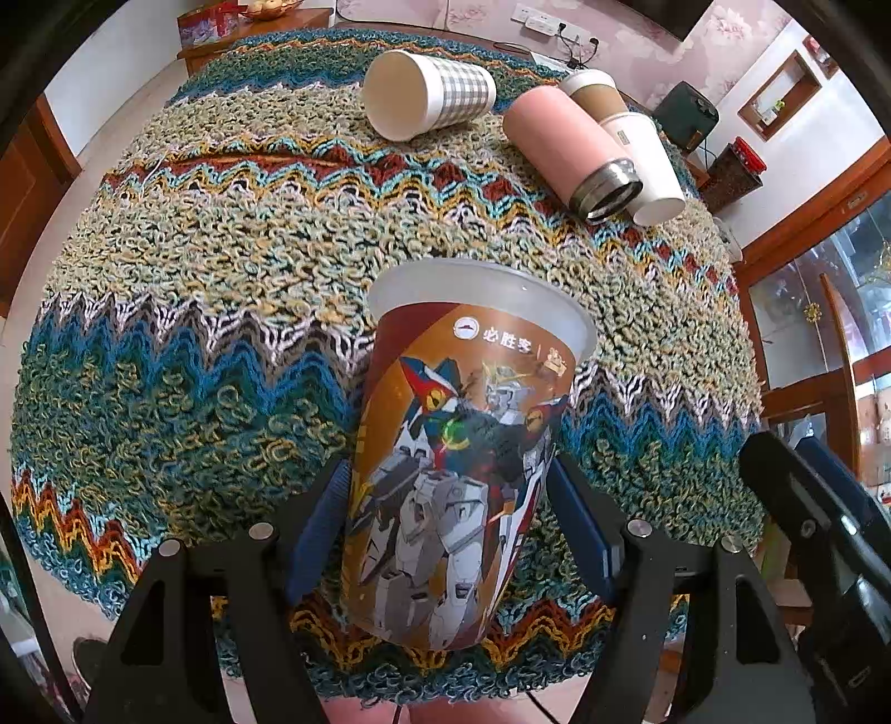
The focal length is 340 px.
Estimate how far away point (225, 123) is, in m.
0.188
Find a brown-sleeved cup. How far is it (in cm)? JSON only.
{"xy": [601, 106], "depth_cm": 22.3}
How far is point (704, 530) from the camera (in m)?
0.181
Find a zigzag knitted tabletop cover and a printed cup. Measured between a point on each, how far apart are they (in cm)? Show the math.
Zigzag knitted tabletop cover: at (196, 358), depth ≈ 14.6 cm
Printed cup: at (478, 348), depth ≈ 9.2 cm
Gap across the image ≈ 14.1 cm
Depth gap = 14.6 - 9.2 = 5.4 cm
Distance = √(gap across the image² + depth gap²) = √(14.1² + 5.4²) = 15.1 cm
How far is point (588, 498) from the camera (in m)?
0.085
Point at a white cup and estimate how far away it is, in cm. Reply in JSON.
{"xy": [660, 202], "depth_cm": 20.6}
